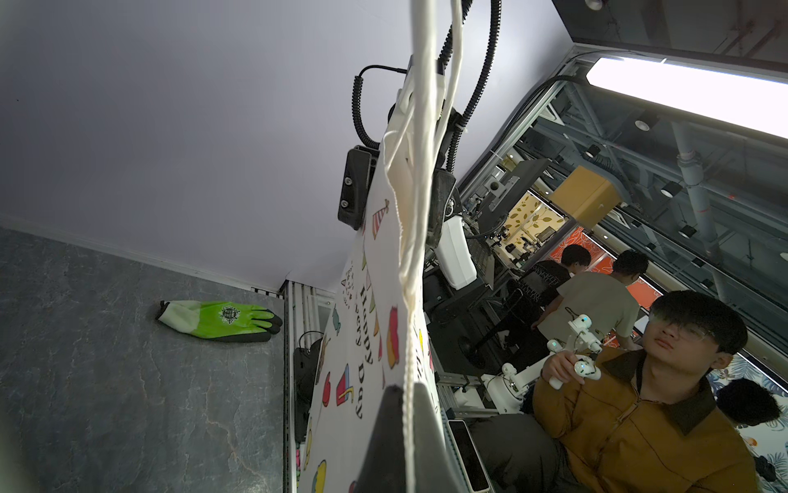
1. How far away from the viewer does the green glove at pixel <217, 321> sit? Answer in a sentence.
I'd say 58.4 centimetres.
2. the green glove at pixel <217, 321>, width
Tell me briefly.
Close to 8.0 centimetres.
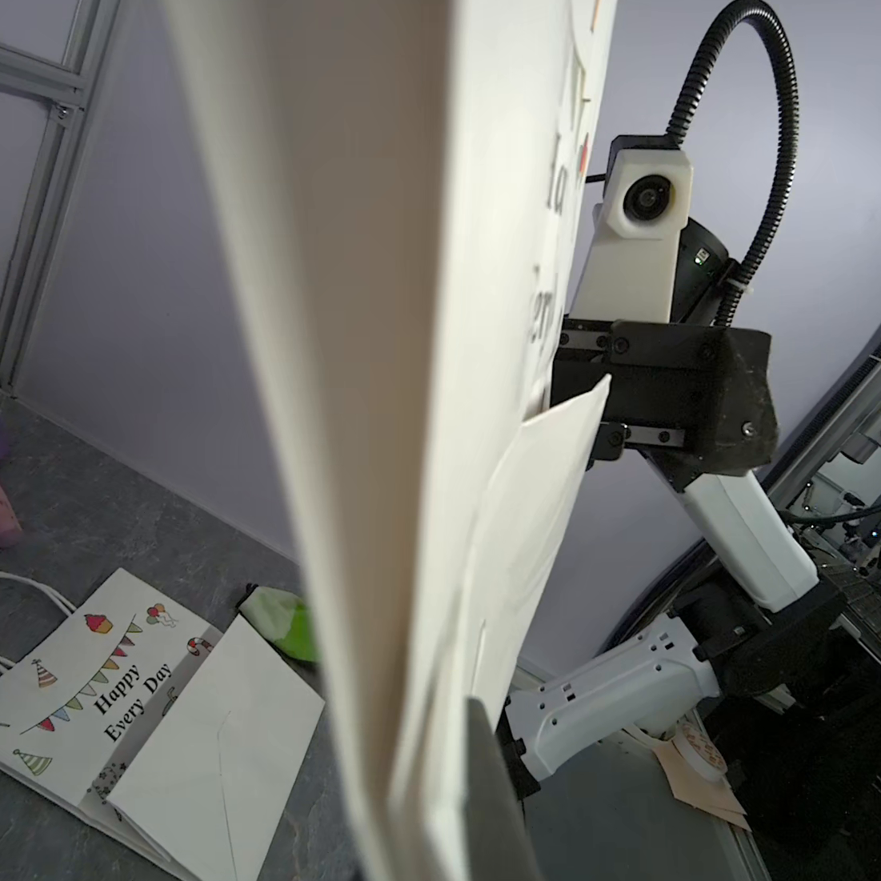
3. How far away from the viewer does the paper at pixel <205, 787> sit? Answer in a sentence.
I'd say 46.9 centimetres.
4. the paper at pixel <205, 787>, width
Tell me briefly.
Close to 13.5 centimetres.
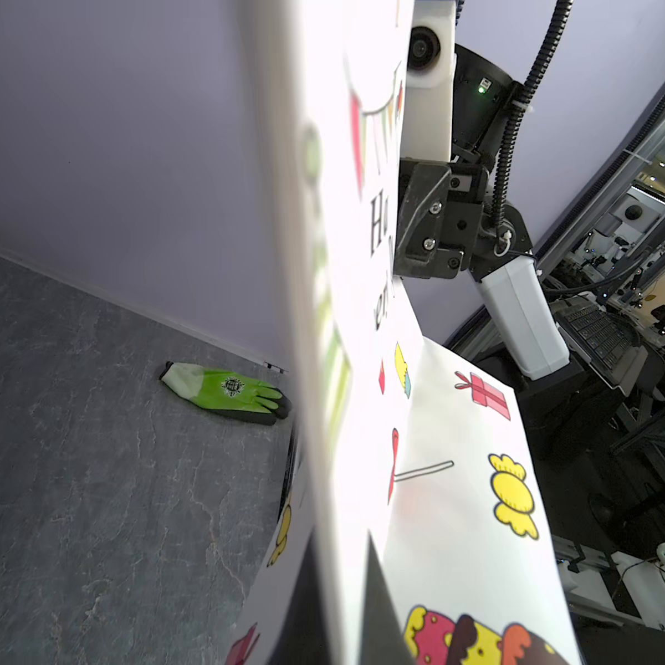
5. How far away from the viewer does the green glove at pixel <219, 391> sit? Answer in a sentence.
I'd say 68.1 centimetres.
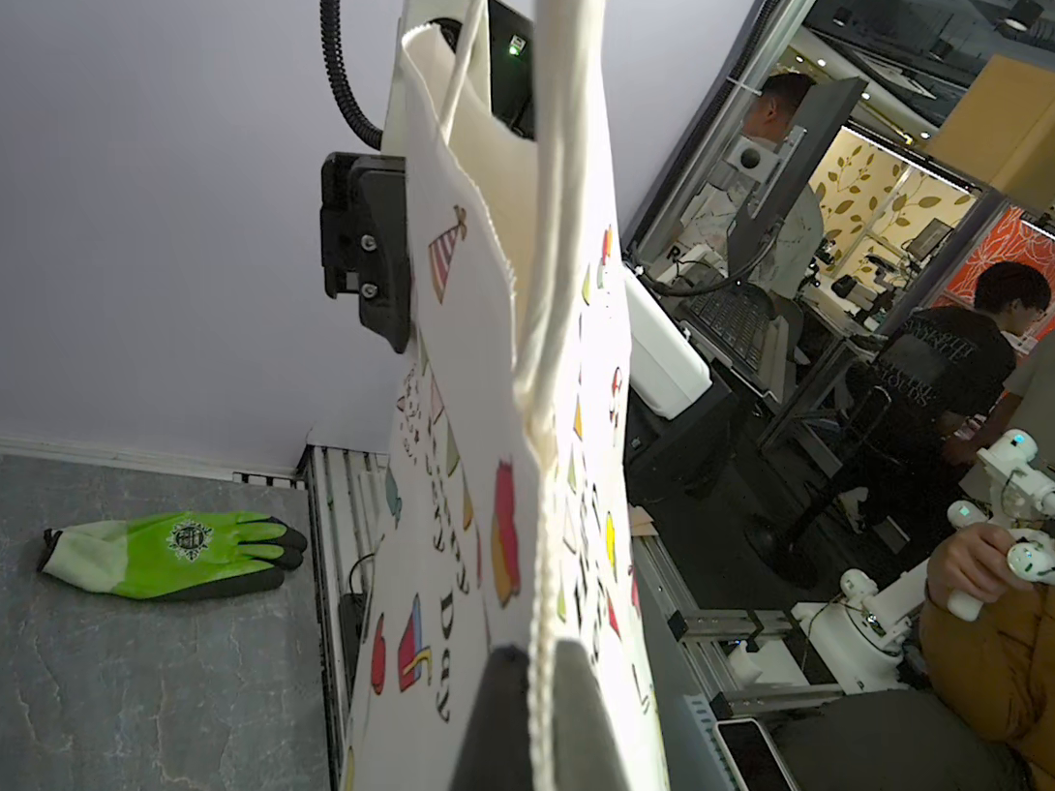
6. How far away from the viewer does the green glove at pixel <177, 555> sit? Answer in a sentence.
I'd say 64.2 centimetres.
